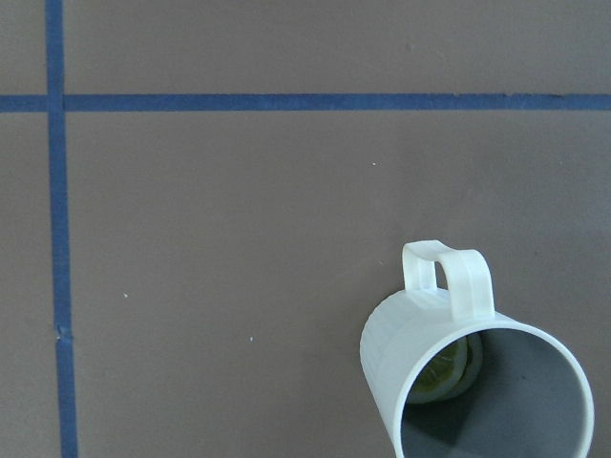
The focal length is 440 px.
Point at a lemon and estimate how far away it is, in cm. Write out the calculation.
Position in the image: (442, 372)
Edge pixels: (416, 403), (467, 345)
Size in pixels = √((467 - 416)² + (403 - 345)²) = 77 px
Actual size ≈ 4.5 cm
Depth = focal length · actual size / size in pixels = 440 · 4.5 / 77 = 25.7 cm
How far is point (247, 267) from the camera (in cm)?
26.3
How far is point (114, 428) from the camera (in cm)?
26.3
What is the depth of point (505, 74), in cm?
26.6
